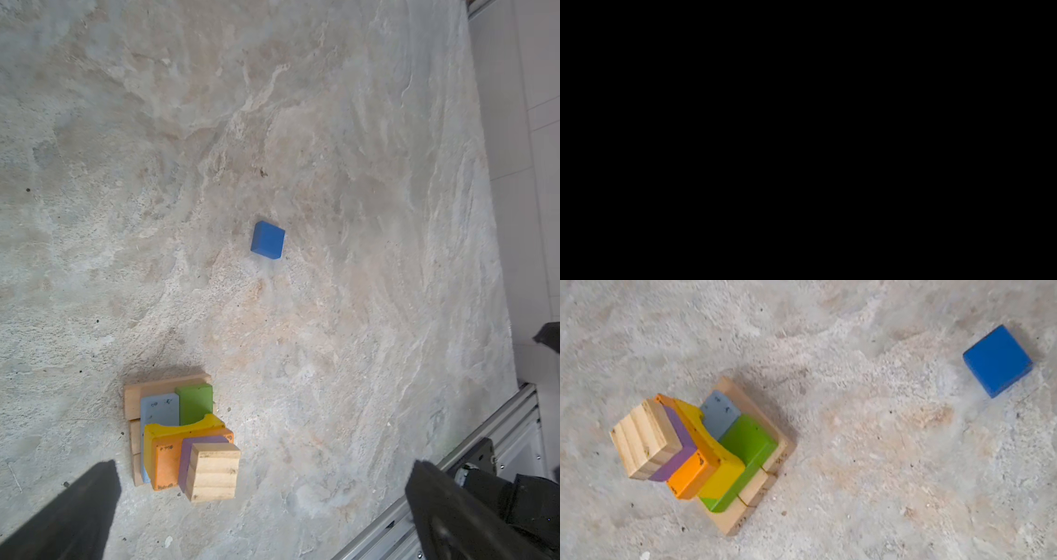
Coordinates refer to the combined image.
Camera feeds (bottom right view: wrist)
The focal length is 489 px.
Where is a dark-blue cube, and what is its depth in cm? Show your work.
Pixel: (997, 359)
Opposite edges: (975, 378), (1020, 344)
Size in pixels = sqrt((1020 - 975)**2 + (378 - 344)**2) = 56 px
Actual size ~ 3.3 cm
Distance = focal length * actual size / size in pixels = 489 * 3.3 / 56 = 28.8 cm
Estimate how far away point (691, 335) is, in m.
0.40
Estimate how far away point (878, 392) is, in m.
0.34
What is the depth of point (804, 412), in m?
0.35
